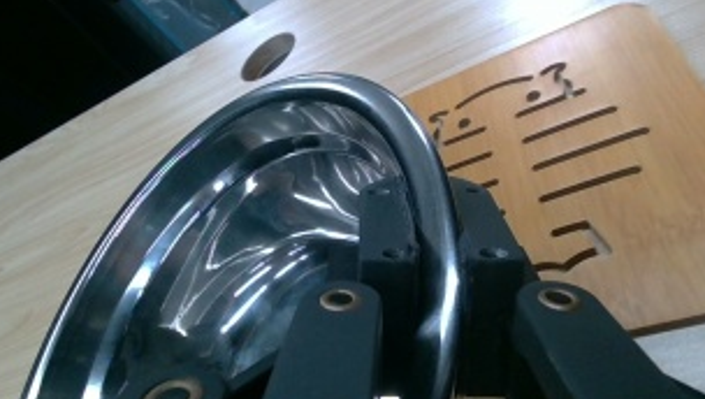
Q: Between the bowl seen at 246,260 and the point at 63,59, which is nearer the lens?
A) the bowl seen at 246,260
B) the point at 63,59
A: A)
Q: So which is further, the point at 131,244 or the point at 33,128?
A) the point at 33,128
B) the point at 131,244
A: A)
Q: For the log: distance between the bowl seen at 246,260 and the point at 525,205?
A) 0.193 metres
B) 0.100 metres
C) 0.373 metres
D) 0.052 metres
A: B)
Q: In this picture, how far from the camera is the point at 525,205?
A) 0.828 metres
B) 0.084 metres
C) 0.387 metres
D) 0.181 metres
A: D)
